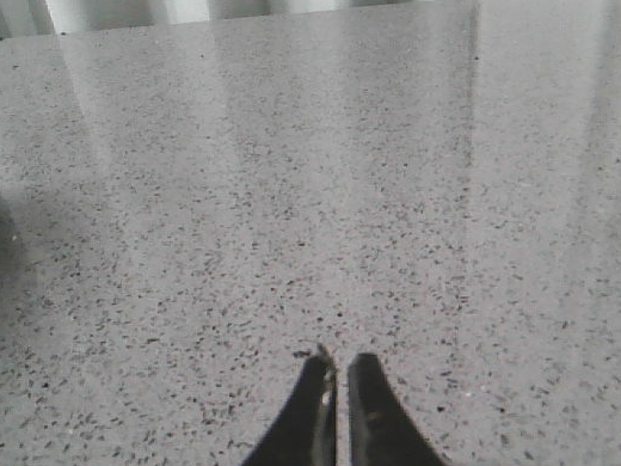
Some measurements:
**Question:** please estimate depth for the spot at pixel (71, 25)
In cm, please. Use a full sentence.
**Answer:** Looking through the camera, the spot at pixel (71, 25) is about 63.3 cm away.

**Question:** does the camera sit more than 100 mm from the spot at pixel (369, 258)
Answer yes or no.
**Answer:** yes

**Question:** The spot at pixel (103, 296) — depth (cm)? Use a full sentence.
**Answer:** The spot at pixel (103, 296) has a depth from the camera of 23.5 cm.

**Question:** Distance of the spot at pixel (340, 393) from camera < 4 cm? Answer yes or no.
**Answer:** no

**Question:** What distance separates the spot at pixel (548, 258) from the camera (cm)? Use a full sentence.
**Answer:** The spot at pixel (548, 258) is at a depth of 22.7 cm.

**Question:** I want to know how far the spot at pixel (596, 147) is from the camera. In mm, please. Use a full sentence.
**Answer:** The distance from the camera to the spot at pixel (596, 147) is 303 mm.

